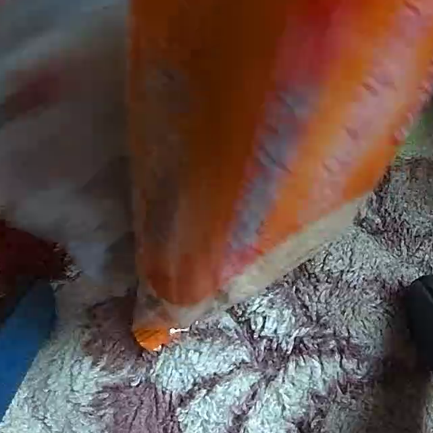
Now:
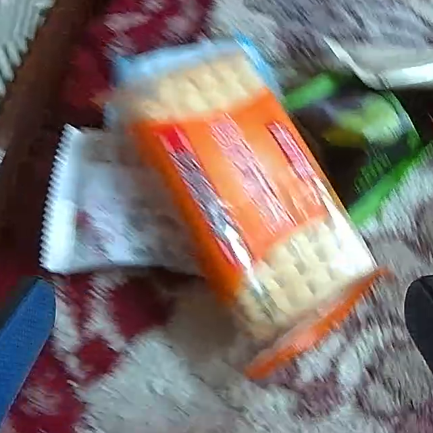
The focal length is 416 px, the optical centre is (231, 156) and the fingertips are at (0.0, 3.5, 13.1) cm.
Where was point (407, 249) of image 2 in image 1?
[366, 238]
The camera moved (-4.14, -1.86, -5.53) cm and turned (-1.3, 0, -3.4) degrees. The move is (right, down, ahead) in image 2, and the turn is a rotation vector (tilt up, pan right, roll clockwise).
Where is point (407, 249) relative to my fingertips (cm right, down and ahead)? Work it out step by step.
Same point in image 1: (366, 238)
Lens distortion: too large to triangulate
Depth by eye ≈ 17.1 cm
Right of the camera ≈ 7.9 cm
Down from the camera ≈ 4.1 cm
From the fingertips = (right, down, depth) - fingertips = (7.9, 4.1, 17.1) - (0.0, 3.5, 13.1) = (7.9, 0.6, 4.0) cm
Between the fingers? no
